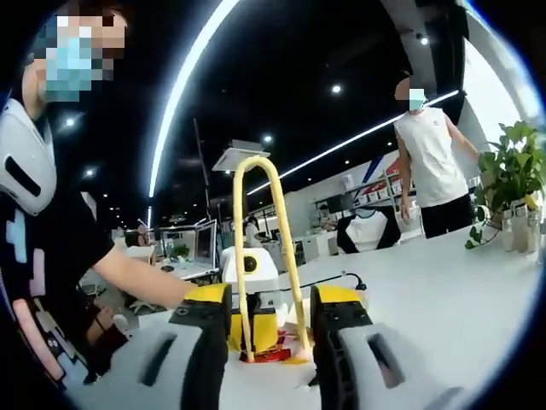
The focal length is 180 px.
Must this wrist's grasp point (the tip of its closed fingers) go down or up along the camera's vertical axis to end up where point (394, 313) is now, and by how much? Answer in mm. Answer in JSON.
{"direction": "down", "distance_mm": 186}

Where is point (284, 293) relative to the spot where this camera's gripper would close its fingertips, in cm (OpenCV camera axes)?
(4.2, 29.2, 50.8)

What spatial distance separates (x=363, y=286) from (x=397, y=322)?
0.234m

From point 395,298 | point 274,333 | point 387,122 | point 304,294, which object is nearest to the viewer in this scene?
point 274,333

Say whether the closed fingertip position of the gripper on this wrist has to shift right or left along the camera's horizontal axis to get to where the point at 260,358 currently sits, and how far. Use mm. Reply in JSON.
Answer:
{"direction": "left", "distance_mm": 30}

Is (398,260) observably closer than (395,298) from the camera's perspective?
No

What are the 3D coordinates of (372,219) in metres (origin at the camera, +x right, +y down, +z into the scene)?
(0.697, 0.105, 1.091)

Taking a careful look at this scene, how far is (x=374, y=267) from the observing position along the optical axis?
0.636 m

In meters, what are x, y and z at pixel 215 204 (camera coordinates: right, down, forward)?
(-0.672, 0.010, 2.114)

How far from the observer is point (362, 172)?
494.4 centimetres

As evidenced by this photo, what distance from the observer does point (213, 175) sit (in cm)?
433.3

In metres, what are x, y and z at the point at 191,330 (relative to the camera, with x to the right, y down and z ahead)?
(-0.031, 0.049, 0.052)

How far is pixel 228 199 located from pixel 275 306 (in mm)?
2137

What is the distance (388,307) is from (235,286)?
0.362 m

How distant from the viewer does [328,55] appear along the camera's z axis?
163.3cm

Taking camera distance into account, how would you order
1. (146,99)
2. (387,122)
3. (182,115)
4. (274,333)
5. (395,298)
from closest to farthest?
1. (274,333)
2. (395,298)
3. (146,99)
4. (182,115)
5. (387,122)

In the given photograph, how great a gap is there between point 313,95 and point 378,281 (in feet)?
9.224

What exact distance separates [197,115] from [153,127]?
2.557ft

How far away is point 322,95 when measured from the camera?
2.445 metres

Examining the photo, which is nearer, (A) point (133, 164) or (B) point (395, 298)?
(B) point (395, 298)

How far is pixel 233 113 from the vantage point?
8.470 feet

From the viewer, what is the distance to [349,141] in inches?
132.62

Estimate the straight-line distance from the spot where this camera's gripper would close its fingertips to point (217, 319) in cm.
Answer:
7.3

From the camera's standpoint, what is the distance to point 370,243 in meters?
1.036

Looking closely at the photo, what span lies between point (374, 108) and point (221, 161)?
10.734 ft

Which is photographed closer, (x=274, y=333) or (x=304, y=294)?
(x=274, y=333)

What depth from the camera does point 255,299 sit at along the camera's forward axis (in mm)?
207
